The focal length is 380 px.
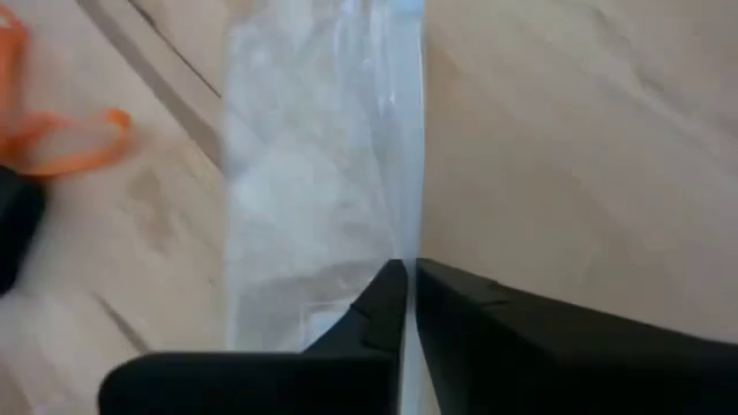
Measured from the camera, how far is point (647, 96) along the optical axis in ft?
0.393

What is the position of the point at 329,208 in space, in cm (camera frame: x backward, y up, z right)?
(-13.4, 0.0, -1.4)

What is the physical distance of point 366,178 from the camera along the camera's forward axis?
133 millimetres

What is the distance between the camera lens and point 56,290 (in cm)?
15.0

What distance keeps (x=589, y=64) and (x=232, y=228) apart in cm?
13.7

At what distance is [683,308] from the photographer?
4.49 inches

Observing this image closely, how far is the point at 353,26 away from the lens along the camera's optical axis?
13.6 cm

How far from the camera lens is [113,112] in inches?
5.91

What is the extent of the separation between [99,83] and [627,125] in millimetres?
199

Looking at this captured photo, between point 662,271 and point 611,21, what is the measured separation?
83mm

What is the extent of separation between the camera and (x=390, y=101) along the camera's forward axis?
0.133 m

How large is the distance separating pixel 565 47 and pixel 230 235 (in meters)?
0.135

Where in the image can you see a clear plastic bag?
(311, 172)

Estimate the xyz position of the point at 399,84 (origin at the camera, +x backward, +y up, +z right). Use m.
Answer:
(-0.133, 0.043, 0.011)

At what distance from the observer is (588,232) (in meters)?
0.120

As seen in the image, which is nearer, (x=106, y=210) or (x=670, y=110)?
(x=670, y=110)

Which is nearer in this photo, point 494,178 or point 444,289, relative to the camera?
point 444,289

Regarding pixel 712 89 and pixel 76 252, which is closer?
pixel 712 89
